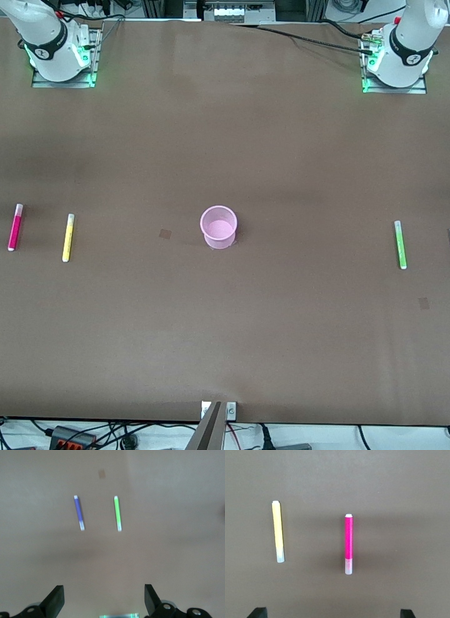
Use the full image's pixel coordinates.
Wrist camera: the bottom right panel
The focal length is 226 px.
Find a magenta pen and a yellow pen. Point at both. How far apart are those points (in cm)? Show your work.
Magenta pen: at (349, 544), depth ≈ 48.1 cm
Yellow pen: at (277, 532), depth ≈ 47.8 cm
Difference in the image plane ≈ 15.4 cm
Depth difference = 48.1 − 47.8 = 0.3 cm
Total distance = √(difference in the image plane² + depth difference²) = √(15.4² + 0.3²) = 15.4 cm
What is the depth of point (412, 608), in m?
0.523
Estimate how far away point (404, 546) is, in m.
0.494
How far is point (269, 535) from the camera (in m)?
0.484
